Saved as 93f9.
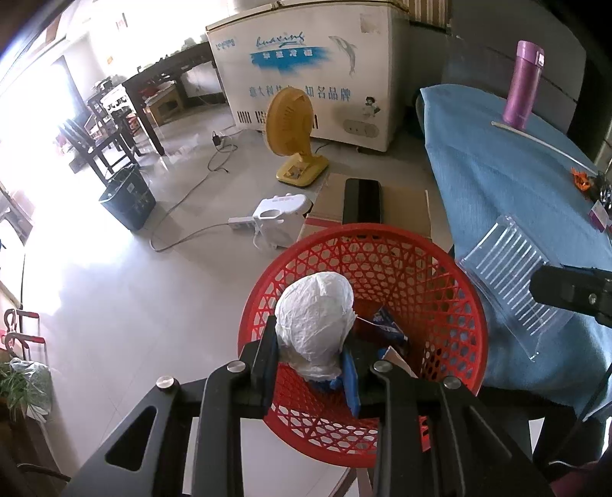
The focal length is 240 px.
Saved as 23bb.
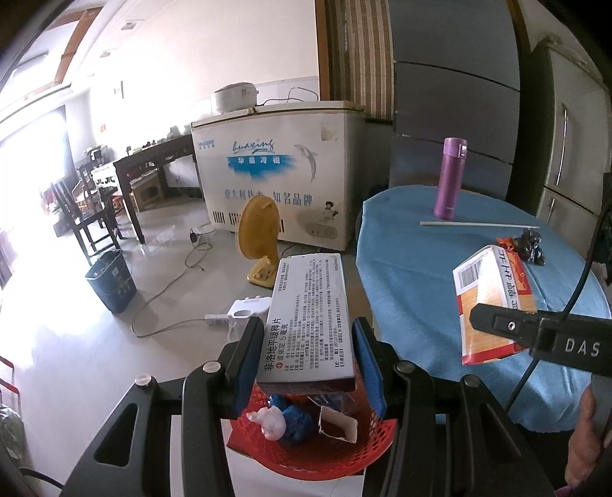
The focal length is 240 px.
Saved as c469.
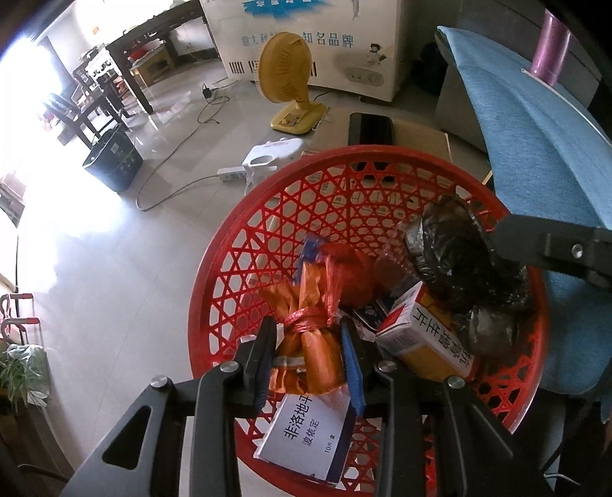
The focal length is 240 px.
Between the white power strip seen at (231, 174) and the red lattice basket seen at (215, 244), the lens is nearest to the red lattice basket.
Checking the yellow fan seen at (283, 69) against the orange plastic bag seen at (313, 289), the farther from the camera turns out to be the yellow fan.
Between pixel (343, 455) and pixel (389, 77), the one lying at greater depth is pixel (389, 77).
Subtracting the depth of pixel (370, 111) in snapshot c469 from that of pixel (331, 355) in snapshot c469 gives -32.6 in.
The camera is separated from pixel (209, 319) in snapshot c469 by 5.1 in.
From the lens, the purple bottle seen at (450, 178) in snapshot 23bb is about 18.9 in away.
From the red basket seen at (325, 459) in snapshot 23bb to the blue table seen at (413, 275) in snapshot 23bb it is 12.8 in.
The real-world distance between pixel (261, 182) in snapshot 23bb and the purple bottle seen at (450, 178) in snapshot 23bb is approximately 42.3 in.
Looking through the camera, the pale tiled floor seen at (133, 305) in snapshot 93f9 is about 34.5 in away.
